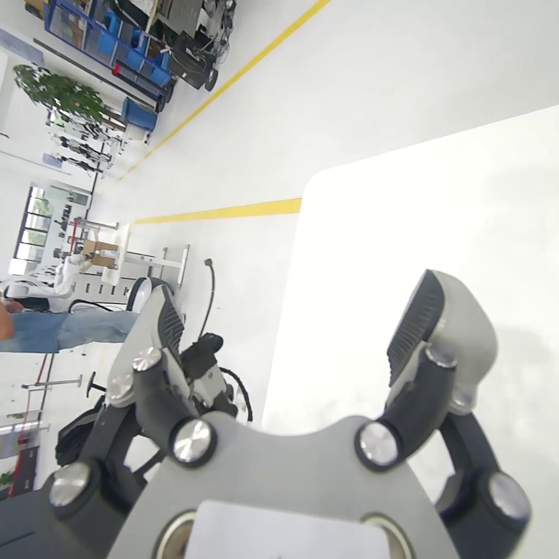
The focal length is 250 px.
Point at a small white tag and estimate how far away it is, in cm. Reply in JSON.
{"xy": [234, 539], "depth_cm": 4.4}
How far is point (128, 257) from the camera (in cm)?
251.3
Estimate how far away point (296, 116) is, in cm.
174.1
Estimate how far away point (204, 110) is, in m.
3.086
